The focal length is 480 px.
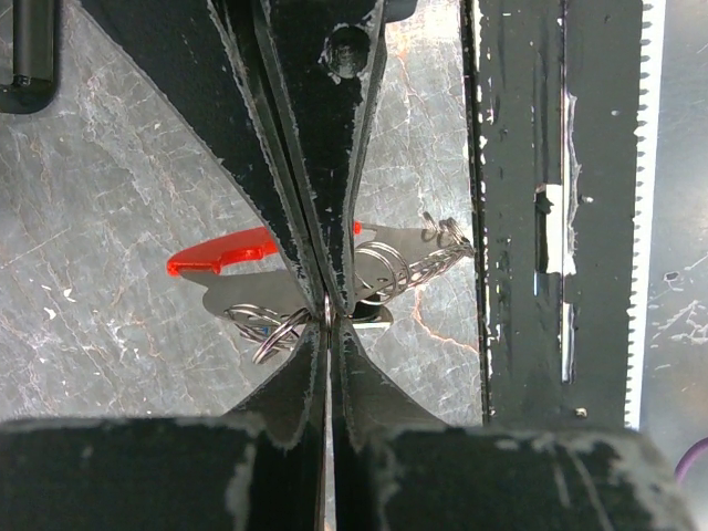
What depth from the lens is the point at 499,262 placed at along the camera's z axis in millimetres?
380

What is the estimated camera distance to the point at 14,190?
0.358 metres

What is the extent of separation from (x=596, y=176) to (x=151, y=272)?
351 mm

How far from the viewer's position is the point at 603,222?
0.370m

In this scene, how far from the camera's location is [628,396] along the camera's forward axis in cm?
41.3

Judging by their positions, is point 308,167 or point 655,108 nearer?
point 308,167

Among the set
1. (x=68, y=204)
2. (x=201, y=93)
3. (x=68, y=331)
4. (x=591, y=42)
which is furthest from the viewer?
(x=68, y=331)

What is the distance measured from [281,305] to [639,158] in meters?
0.323

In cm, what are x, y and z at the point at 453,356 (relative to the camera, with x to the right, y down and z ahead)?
(8.2, 7.6, 40.4)

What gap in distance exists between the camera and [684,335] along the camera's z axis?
1.304 feet

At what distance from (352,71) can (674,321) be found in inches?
16.26

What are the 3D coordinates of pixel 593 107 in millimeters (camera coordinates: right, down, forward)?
(170, -112, 346)

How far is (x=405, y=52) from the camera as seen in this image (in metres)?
0.336

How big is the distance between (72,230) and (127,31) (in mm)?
349

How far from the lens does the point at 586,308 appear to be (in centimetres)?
38.9

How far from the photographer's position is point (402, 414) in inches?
3.08

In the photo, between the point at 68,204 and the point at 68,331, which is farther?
the point at 68,331
